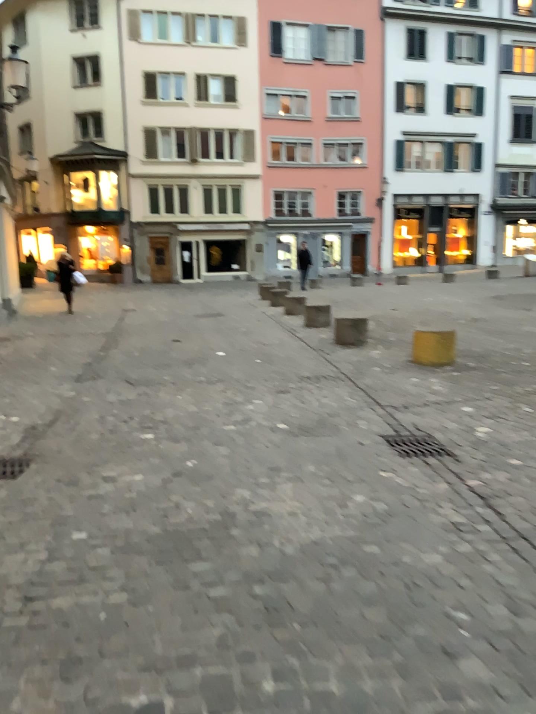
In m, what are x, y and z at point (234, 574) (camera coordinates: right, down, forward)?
(-0.14, 0.95, 2.52)

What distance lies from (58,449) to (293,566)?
254cm

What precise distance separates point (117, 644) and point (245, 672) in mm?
488

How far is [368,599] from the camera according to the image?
2.31m

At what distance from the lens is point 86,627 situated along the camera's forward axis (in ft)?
7.18

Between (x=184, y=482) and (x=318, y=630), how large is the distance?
1680 millimetres

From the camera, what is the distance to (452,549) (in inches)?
108

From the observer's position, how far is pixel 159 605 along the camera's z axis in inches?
90.8

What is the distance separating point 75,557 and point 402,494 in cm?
180

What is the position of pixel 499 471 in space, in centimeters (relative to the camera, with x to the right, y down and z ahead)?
(148, 78, 377)

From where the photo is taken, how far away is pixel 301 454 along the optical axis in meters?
4.14

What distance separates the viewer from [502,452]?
4.14m

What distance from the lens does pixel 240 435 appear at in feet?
15.1

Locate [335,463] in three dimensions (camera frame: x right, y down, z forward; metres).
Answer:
(0.45, 0.76, 3.96)

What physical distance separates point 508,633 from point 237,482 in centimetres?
183

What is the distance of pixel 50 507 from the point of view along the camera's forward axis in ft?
11.0

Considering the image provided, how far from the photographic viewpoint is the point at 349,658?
6.43ft
